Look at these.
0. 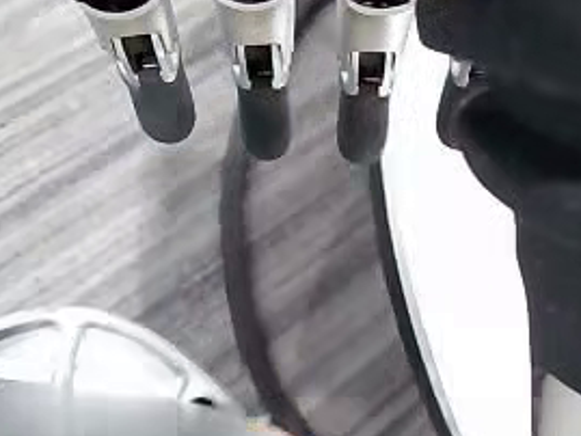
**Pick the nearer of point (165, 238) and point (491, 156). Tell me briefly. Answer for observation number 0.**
Of point (165, 238) and point (491, 156), the one in front from the camera's view is point (491, 156).

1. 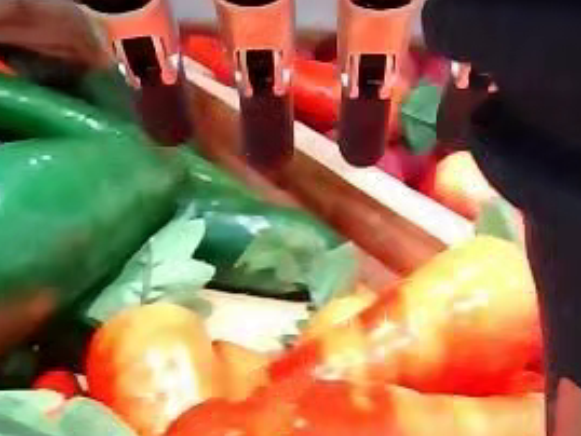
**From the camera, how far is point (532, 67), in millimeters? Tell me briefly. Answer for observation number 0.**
The z-distance from the camera to point (532, 67) is 59 millimetres.

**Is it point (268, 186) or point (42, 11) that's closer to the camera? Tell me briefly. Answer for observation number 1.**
Between point (268, 186) and point (42, 11), the lens is nearest to point (268, 186).

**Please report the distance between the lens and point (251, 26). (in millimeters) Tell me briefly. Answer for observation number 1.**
Point (251, 26) appears at a camera distance of 145 millimetres.

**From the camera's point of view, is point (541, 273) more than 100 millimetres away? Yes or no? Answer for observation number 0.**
No

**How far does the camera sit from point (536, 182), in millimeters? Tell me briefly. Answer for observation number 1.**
In camera coordinates, point (536, 182) has a depth of 62 millimetres.

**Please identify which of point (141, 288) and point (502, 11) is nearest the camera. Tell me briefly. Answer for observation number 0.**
Of point (141, 288) and point (502, 11), nearest the camera position is point (502, 11).

